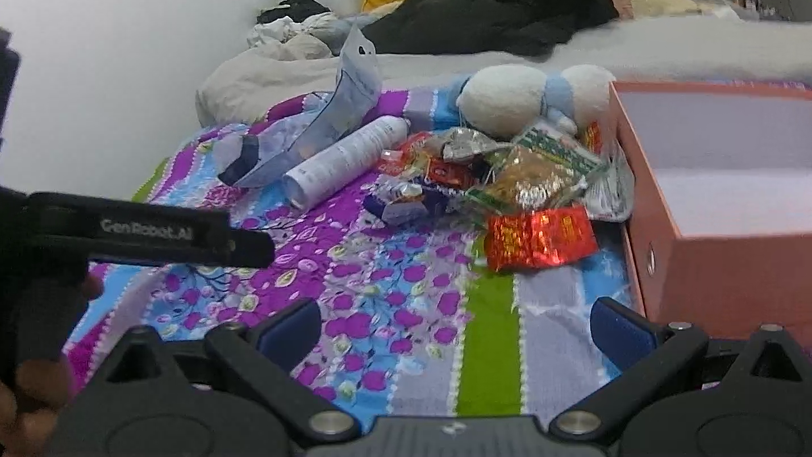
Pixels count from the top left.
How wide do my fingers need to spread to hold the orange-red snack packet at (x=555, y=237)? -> 2.1 inches
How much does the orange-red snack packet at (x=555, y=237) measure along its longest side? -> 4.1 inches
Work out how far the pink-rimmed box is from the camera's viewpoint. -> 15.6 inches
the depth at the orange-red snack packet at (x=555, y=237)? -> 15.3 inches
